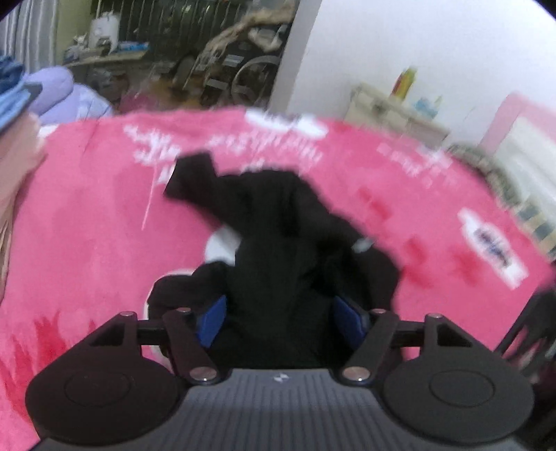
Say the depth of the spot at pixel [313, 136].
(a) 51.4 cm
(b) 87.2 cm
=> a
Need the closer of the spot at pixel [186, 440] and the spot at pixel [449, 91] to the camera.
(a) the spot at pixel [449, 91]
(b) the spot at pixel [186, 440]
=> b
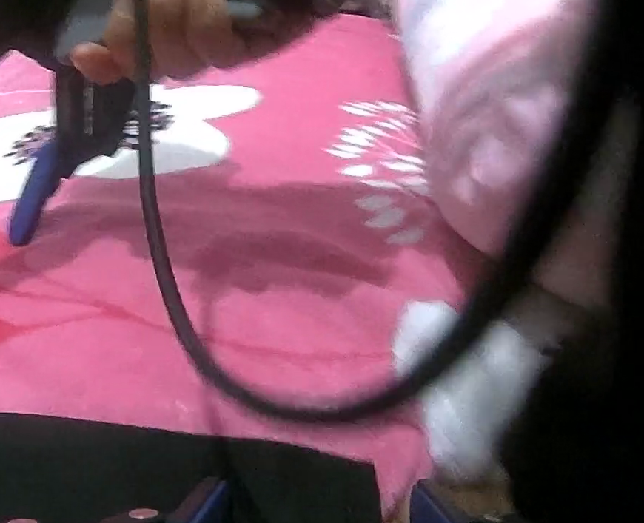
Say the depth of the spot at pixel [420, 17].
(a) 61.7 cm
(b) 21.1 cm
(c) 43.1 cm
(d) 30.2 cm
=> c
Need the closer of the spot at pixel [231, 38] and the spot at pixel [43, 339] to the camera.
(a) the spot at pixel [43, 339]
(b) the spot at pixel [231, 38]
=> b
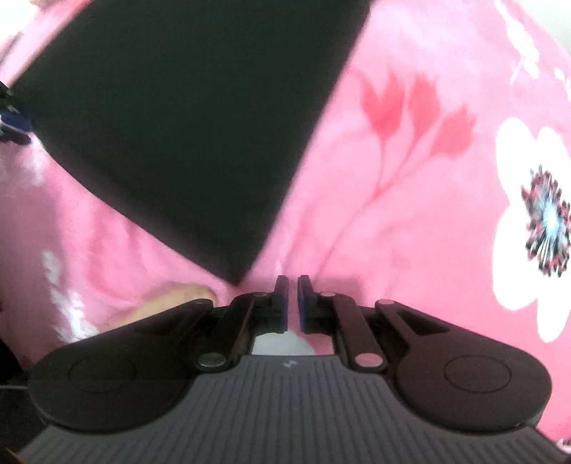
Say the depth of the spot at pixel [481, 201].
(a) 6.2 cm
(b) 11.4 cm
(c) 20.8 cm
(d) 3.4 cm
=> c
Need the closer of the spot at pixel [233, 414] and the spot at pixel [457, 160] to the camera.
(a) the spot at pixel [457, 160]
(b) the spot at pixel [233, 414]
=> b
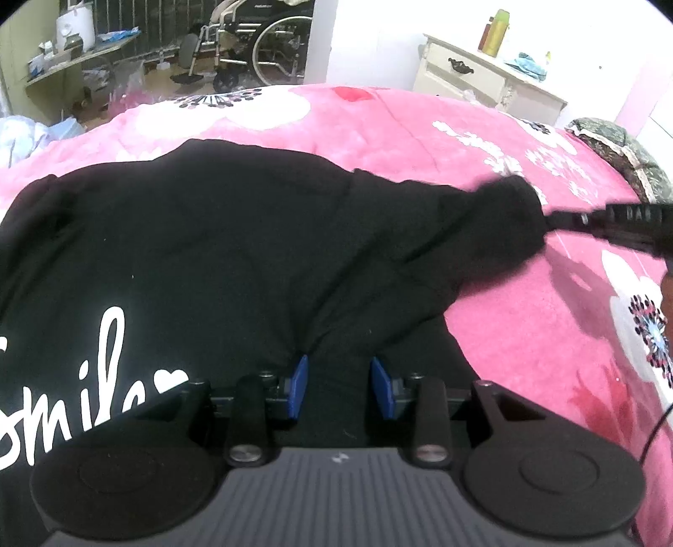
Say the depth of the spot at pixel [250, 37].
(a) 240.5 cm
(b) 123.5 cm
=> b
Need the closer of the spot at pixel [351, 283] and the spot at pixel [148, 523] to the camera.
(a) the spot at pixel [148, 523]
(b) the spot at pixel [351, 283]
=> a
